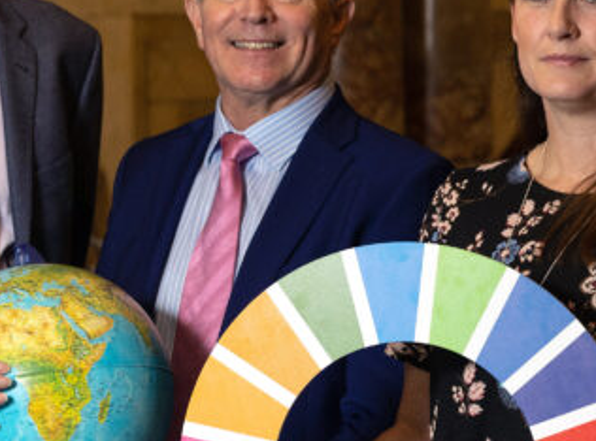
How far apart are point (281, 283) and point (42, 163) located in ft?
2.92

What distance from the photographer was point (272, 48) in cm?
280

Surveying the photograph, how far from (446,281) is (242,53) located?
62 cm

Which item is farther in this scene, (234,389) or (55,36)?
(55,36)

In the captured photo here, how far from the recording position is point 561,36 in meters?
2.33

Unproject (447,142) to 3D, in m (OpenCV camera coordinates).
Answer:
(0.58, -0.30, 7.45)

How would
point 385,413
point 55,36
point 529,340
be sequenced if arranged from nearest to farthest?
point 529,340 < point 385,413 < point 55,36

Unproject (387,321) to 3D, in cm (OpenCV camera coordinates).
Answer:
(11, 13, 239)

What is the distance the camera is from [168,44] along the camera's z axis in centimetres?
864

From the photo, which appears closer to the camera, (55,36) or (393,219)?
(393,219)

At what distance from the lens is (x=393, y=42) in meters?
6.80

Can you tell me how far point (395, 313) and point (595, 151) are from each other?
1.05 ft

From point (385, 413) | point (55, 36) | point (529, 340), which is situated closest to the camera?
point (529, 340)

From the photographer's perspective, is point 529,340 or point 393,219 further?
point 393,219

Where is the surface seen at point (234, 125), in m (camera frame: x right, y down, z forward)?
(-0.10, -0.15, 2.90)

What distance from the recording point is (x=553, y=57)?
2342 millimetres

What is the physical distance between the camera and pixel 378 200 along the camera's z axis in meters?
2.74

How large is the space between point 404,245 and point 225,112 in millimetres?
622

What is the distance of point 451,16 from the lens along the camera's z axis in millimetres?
7479

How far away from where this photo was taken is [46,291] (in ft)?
8.35

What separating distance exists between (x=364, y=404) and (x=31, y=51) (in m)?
0.94

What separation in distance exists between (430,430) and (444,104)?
495cm

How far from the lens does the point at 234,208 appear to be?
9.31ft
